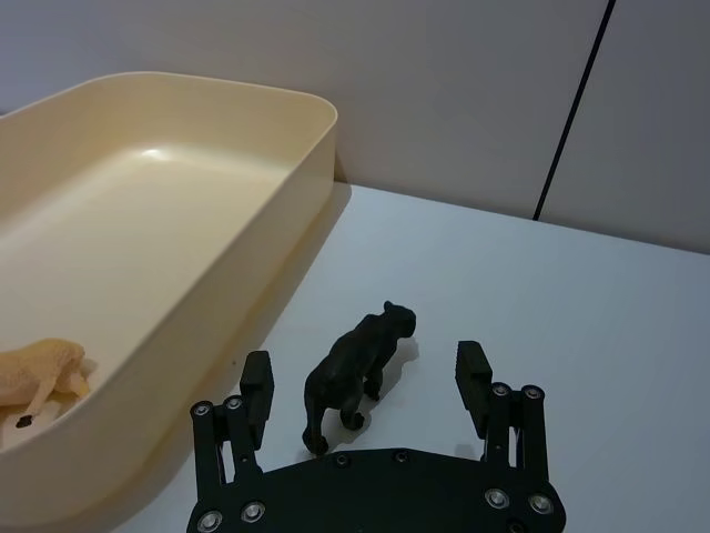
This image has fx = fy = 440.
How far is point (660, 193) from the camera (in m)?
0.361
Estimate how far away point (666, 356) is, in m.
0.293
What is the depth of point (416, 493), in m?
0.105
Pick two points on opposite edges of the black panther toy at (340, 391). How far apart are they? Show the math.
Physical size ≈ 9.3 cm
Edge pixels: (307, 449), (392, 303)
Size in pixels = sqrt((392 - 307)^2 + (449 - 303)^2) = 169 px
